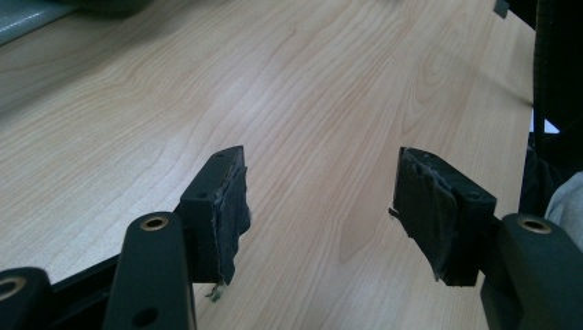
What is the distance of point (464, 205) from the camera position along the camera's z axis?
0.07m

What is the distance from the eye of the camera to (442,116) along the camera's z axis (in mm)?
282

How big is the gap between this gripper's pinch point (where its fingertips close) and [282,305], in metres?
0.09

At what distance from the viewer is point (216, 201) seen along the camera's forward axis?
2.87 inches

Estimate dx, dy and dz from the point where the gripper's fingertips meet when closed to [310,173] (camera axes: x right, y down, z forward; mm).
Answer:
(3, 4, 94)

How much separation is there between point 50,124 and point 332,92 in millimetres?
188

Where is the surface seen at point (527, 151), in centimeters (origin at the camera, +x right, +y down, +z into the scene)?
(25.5, -1.4, 32.1)

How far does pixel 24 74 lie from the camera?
0.550ft

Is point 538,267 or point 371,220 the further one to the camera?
point 371,220

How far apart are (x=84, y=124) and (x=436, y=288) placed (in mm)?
245

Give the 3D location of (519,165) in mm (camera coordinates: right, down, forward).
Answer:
(227, 1, 295)

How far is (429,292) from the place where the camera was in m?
0.20

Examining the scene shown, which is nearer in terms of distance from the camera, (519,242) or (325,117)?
(519,242)

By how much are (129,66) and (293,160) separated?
12.3cm

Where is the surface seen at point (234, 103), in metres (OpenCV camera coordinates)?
(-0.040, -0.043, 0.208)

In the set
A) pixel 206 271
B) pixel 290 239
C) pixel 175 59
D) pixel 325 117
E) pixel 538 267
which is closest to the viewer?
pixel 538 267

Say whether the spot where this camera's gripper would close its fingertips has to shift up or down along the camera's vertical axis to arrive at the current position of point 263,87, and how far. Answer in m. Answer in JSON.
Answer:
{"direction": "up", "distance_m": 0.060}

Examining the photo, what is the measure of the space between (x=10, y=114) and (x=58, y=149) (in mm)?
30

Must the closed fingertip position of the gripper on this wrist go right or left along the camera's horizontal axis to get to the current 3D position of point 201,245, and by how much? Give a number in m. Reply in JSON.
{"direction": "left", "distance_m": 0.032}

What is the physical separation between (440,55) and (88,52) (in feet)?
1.07

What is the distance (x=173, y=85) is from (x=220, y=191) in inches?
5.82

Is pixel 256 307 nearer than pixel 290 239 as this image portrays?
Yes

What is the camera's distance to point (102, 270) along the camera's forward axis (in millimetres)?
64

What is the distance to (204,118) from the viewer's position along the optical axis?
19.5 centimetres

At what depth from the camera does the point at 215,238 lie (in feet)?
0.24

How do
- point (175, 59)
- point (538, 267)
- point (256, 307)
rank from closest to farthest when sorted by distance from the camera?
point (538, 267)
point (256, 307)
point (175, 59)

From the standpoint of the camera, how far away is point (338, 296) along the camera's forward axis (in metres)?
0.18
